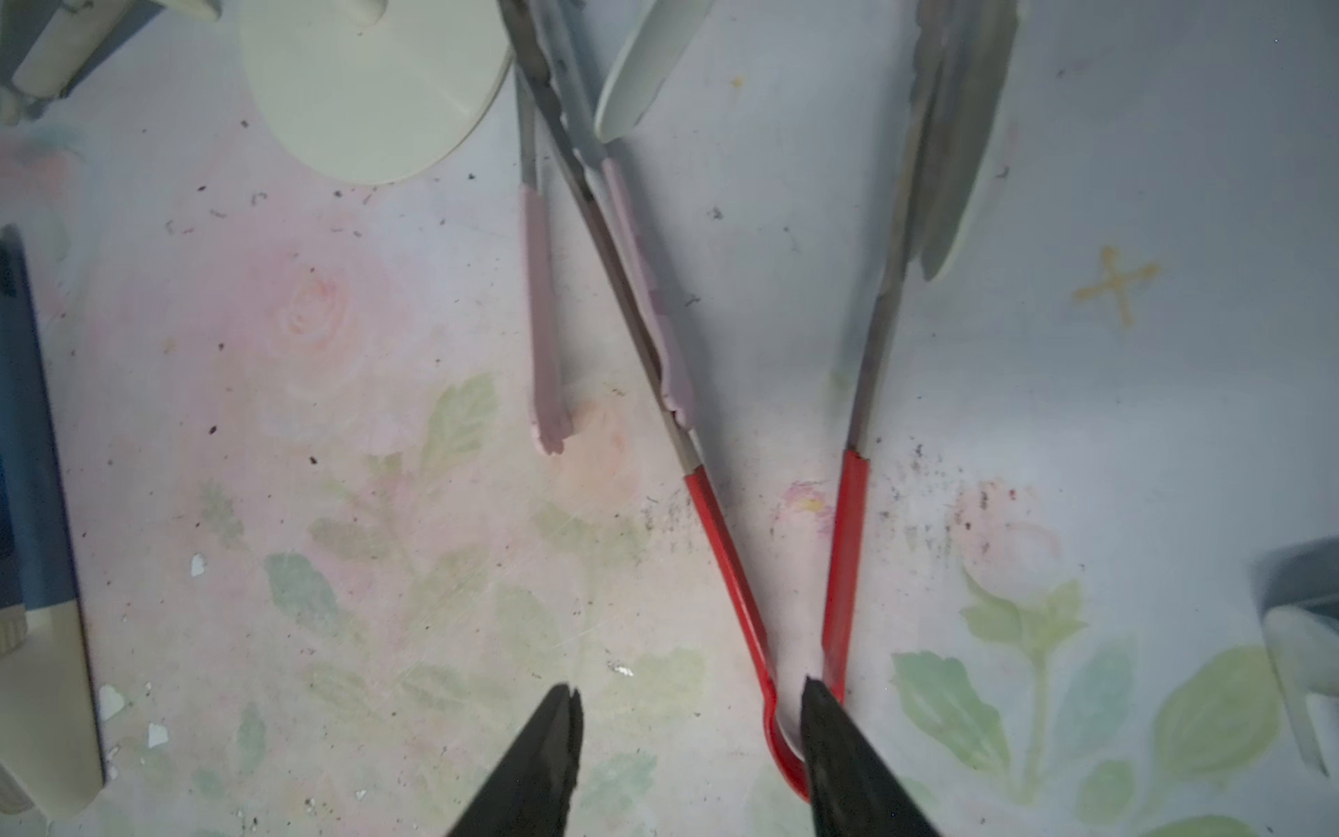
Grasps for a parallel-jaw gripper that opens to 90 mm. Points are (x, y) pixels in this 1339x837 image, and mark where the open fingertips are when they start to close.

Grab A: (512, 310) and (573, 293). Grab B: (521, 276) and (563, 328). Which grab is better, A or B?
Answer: A

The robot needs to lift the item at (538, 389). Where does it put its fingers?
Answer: [[512, 316], [574, 303]]

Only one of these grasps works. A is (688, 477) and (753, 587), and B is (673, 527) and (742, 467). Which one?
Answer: B

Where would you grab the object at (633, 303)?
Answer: [[661, 483], [730, 455]]

